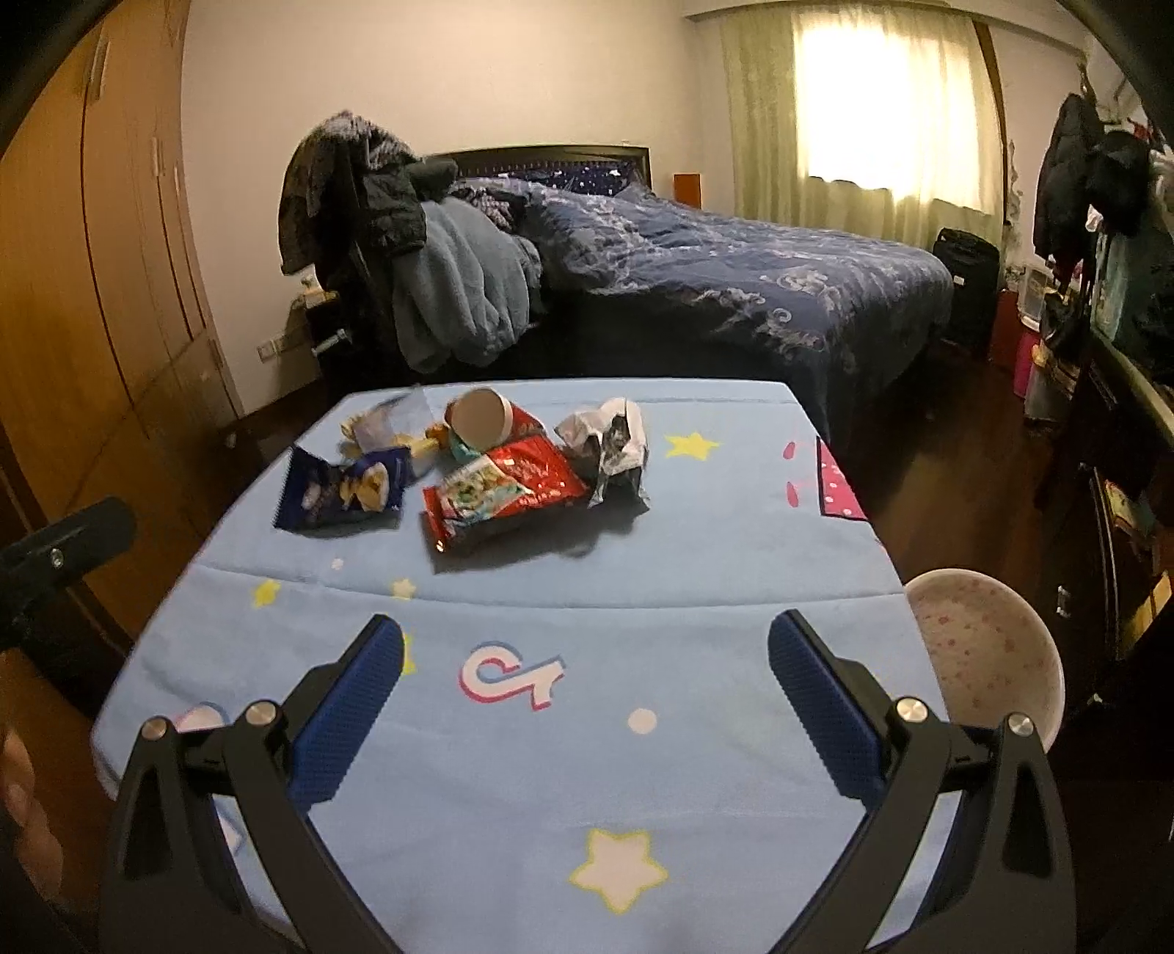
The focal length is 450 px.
Left or right: which direction should I push the pink-speckled bin near 947,601 to close its gap with the photo's centre line?
Answer:
left
Which side should I shove the pink-speckled bin near 947,601 from, right or left, so it slides out of the frame across the closer side edge?
Answer:
left
